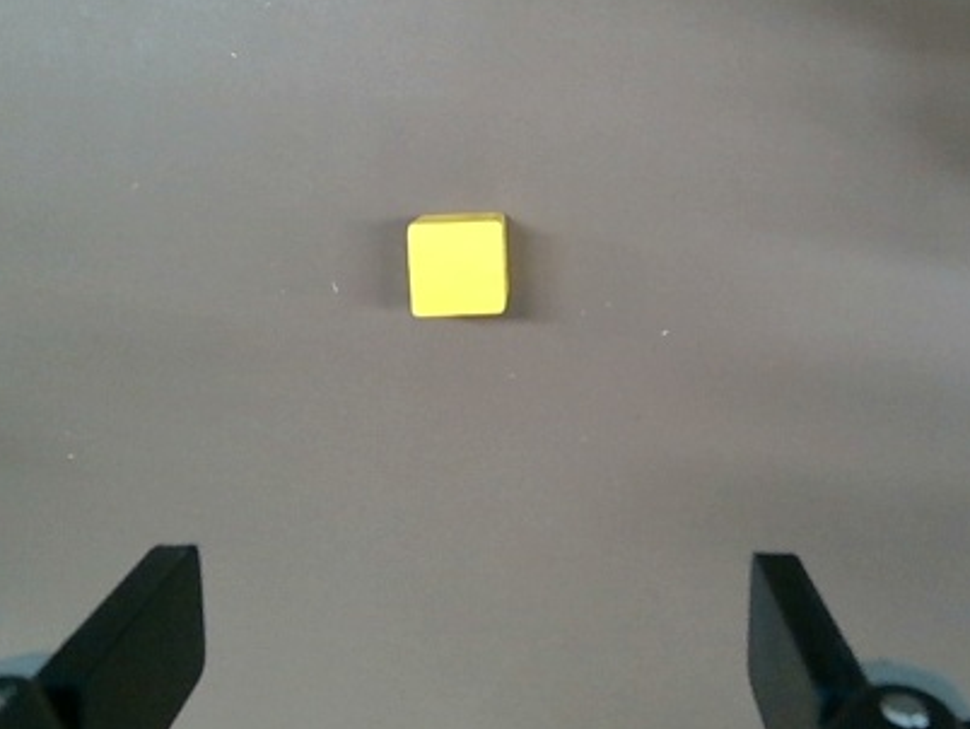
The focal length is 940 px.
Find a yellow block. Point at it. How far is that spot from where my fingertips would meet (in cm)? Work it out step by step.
Where the fingertips would meet: pixel (485, 575), depth ≈ 16.4 cm
Yellow block: pixel (457, 254), depth ≈ 48.7 cm
Forward = object depth - fingertip depth = 48.7 - 16.4 = 32.3 cm
Right of the fingertips ≈ -3.6 cm
Down from the fingertips ≈ -5.0 cm
Total distance = sqrt(forward^2 + right^2 + down^2) = sqrt(32.3^2 + (-3.6)^2 + (-5.0)^2) = 32.9 cm
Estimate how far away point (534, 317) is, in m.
0.540
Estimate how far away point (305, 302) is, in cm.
54.3
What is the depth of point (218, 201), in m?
0.537
